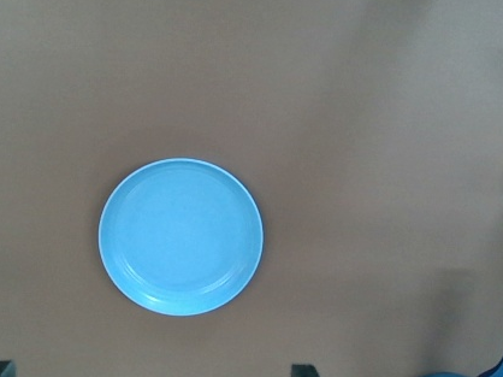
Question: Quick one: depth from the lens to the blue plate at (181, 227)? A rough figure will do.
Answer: 58 cm.

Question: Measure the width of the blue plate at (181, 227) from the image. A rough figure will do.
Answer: 20 cm.

